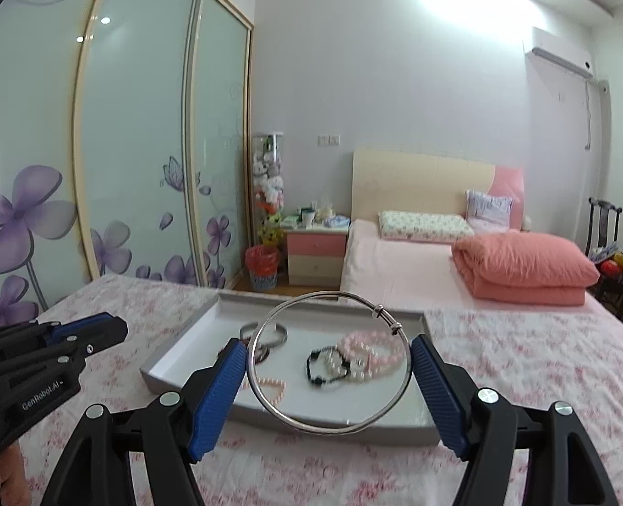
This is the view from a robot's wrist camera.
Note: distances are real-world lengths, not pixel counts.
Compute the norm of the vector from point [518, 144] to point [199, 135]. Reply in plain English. They're about 8.2 ft apart.
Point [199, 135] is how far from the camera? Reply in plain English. Looks like 5.2 ft.
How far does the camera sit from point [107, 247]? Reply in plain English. Around 3.2 ft.
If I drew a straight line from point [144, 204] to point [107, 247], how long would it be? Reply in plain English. approx 1.0 ft
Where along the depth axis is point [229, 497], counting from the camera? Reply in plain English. That's 0.5 ft.
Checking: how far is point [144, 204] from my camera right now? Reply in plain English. Around 3.9 ft.
